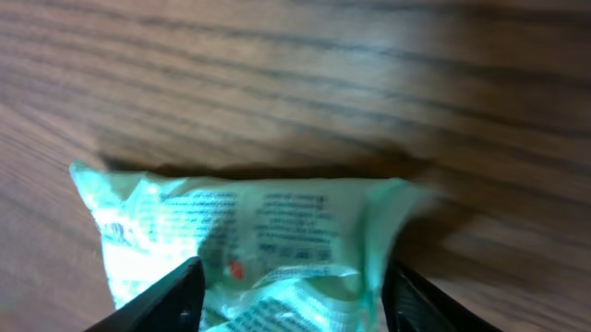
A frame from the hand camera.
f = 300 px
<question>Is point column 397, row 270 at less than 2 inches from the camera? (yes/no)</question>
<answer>no</answer>
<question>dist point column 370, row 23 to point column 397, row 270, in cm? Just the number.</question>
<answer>6.5</answer>
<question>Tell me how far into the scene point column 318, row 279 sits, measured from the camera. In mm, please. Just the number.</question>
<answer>87</answer>
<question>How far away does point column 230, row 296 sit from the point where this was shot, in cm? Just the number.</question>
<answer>9.6</answer>
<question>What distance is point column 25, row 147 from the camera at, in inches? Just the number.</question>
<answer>5.9</answer>
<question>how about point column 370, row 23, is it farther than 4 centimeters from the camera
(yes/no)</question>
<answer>yes</answer>
